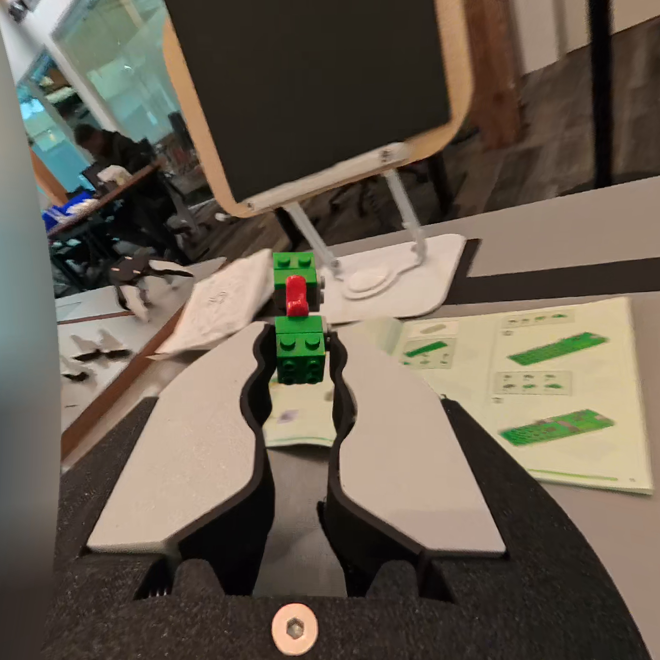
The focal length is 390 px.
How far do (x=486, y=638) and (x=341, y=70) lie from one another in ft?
1.463

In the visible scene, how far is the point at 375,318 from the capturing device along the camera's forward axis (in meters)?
0.486

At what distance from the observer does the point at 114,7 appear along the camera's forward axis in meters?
4.327

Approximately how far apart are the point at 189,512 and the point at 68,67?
654.9 cm

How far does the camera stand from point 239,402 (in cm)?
9.0

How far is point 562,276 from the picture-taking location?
0.409 m

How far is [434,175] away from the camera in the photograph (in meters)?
2.037

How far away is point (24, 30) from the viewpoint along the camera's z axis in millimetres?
4722

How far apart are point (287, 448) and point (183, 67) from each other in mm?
467

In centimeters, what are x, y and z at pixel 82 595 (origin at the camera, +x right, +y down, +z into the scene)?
(-3.6, 3.8, 5.0)

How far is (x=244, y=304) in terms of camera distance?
0.591 metres

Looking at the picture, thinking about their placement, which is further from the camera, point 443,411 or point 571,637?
point 443,411

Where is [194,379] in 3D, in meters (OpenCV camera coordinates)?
(-0.035, 0.013, 0.097)

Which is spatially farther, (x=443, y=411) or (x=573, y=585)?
(x=443, y=411)

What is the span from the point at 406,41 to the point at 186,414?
0.389 m

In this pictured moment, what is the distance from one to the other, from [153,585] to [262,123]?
490 millimetres

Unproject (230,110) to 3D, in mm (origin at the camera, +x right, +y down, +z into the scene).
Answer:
(-120, -254, 474)

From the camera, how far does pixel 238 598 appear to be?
4.9 centimetres

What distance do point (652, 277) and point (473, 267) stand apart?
0.536 ft

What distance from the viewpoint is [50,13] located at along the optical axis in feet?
14.577
